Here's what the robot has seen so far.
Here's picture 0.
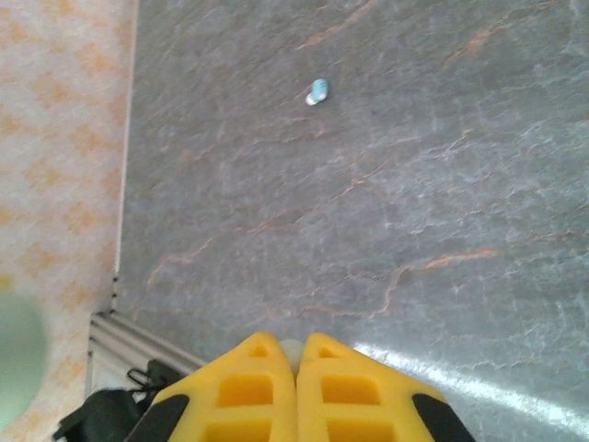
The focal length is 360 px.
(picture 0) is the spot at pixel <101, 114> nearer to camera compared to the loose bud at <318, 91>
no
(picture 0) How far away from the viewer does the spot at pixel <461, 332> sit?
286 mm
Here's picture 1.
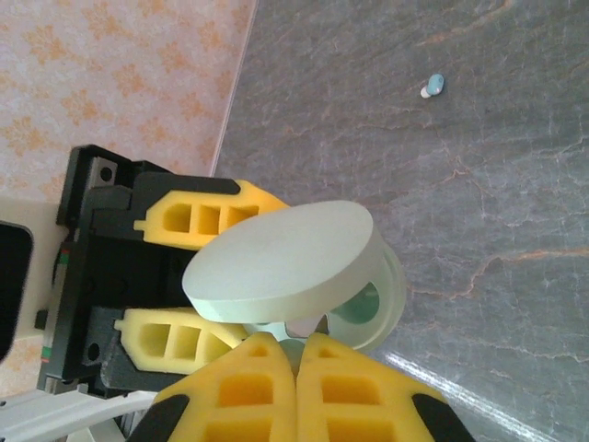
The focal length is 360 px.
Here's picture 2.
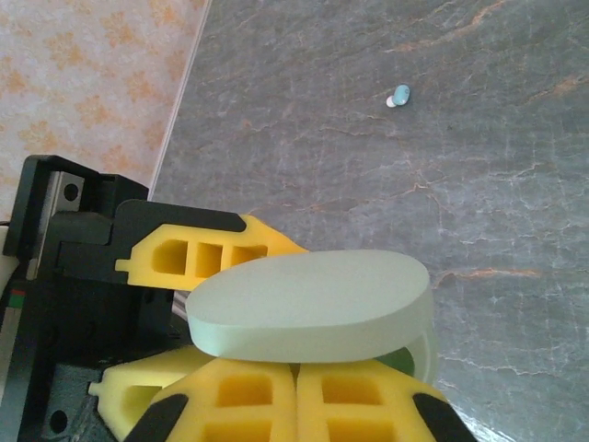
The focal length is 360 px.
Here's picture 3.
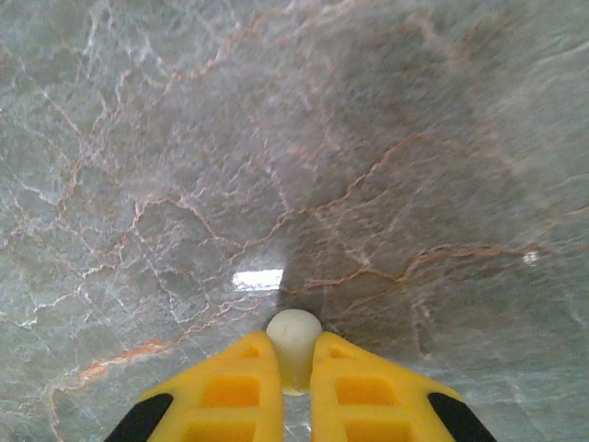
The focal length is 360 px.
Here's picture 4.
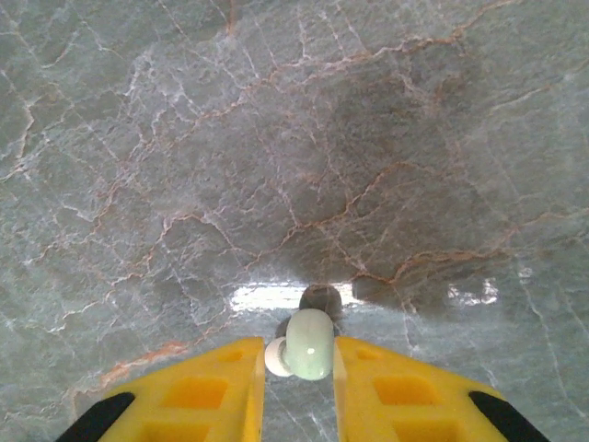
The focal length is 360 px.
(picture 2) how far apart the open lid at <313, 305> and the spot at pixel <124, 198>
100 mm
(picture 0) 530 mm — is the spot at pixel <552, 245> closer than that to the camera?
yes
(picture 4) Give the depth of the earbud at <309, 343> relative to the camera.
100 mm
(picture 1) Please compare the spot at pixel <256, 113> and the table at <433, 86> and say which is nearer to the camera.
the table at <433, 86>
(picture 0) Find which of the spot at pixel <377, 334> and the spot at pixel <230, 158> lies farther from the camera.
the spot at pixel <230, 158>
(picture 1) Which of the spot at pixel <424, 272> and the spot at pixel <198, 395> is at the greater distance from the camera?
the spot at pixel <424, 272>
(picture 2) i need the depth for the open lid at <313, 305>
76 mm
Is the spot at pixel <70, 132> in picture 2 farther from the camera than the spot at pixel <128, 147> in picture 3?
yes
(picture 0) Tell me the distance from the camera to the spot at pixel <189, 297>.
499 mm
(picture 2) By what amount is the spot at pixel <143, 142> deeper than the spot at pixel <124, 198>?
549 mm
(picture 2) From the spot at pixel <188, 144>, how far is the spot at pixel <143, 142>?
149 mm
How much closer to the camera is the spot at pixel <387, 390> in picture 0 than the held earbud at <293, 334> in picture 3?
25 mm
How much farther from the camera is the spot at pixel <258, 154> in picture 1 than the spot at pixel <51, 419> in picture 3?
441 mm
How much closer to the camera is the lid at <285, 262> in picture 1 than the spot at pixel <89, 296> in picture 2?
31 mm
